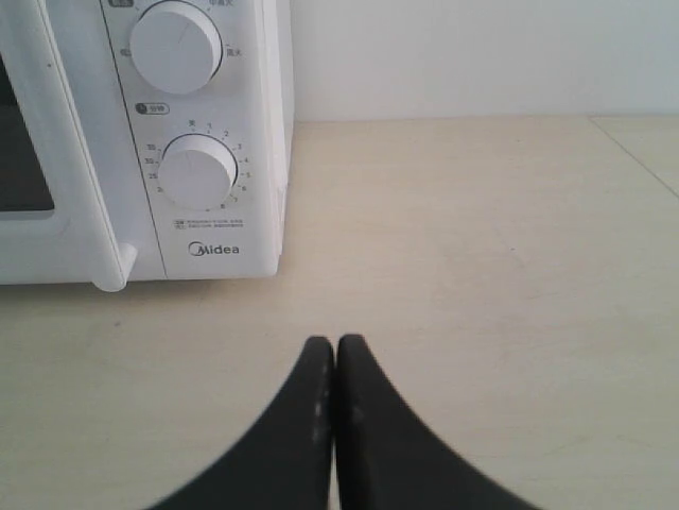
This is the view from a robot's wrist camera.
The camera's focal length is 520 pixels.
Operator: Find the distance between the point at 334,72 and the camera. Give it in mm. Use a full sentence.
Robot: From the lens, the point at 334,72 is about 638 millimetres away.
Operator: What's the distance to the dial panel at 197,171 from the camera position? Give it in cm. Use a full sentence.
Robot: Relative to the camera, the dial panel at 197,171 sits at a depth of 31.7 centimetres.
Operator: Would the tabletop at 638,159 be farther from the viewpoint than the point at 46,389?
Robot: Yes
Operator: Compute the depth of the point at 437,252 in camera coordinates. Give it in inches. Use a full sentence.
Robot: The camera sees the point at 437,252 at a depth of 17.5 inches.
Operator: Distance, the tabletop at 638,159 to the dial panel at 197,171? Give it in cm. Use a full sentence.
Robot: The tabletop at 638,159 and the dial panel at 197,171 sit about 50.2 centimetres from each other.
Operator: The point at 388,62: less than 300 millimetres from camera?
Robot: No
